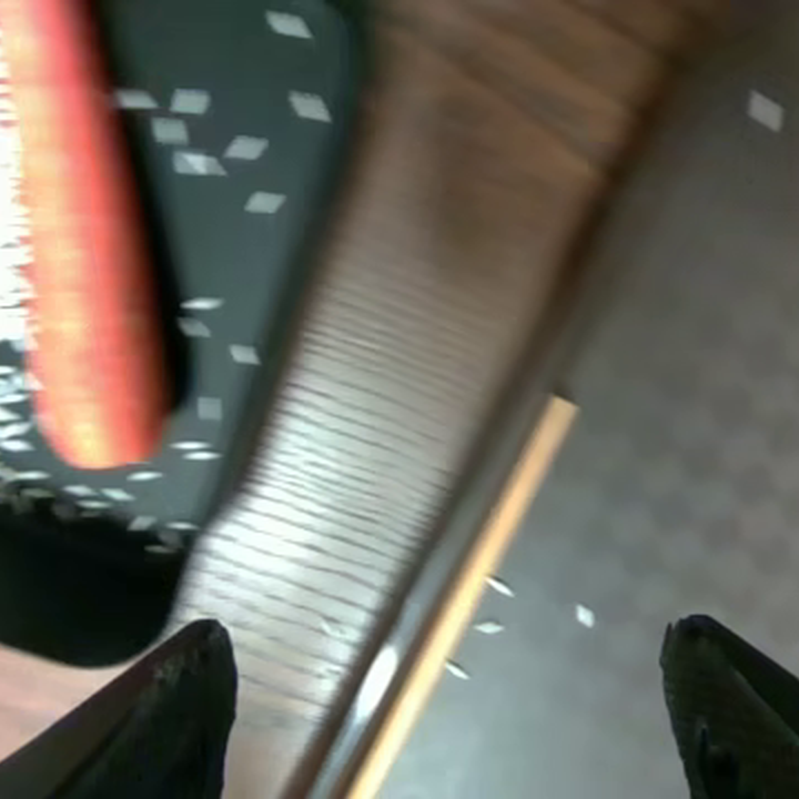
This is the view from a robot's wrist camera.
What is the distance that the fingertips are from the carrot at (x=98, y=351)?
0.125 m, roughly.
